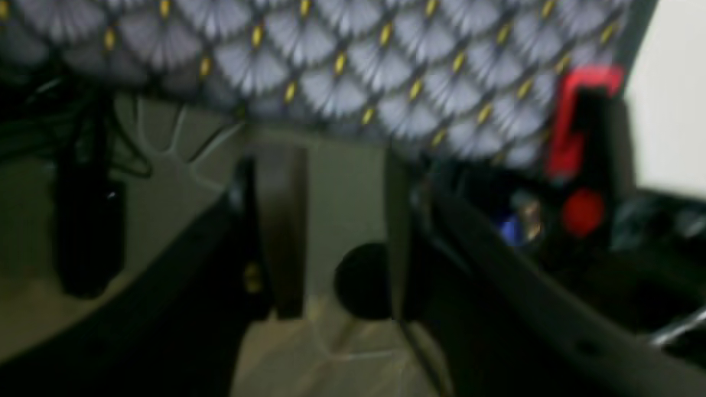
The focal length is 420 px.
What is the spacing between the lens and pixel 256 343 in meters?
1.079

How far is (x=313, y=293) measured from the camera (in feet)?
3.519

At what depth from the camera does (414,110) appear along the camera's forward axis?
206 mm

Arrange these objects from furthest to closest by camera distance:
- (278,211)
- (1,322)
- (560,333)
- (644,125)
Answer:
(1,322), (644,125), (278,211), (560,333)

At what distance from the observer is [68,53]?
176 mm

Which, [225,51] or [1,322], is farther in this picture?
[1,322]

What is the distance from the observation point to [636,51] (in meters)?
0.221

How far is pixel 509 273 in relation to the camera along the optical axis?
0.072 meters

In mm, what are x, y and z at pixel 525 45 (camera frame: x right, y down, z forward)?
(84, -75, 208)

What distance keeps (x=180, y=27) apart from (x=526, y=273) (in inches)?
6.86

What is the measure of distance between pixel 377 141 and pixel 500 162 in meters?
0.068

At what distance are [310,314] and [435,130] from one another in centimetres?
95.2

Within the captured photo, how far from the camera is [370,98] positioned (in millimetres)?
201

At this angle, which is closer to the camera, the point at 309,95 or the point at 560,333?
the point at 560,333

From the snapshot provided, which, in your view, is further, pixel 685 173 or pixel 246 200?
pixel 685 173

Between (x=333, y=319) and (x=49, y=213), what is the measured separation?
71.7 cm

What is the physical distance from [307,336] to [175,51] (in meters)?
1.015

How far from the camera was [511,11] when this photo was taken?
0.203 metres

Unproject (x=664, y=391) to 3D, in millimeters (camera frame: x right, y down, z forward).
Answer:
(36, 22, 49)

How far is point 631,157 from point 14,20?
0.276m

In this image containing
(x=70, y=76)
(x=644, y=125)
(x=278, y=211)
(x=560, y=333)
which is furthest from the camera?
(x=644, y=125)

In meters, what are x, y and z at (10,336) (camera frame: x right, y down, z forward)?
(-0.825, 0.332, 0.980)

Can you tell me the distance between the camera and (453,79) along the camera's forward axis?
20.6cm
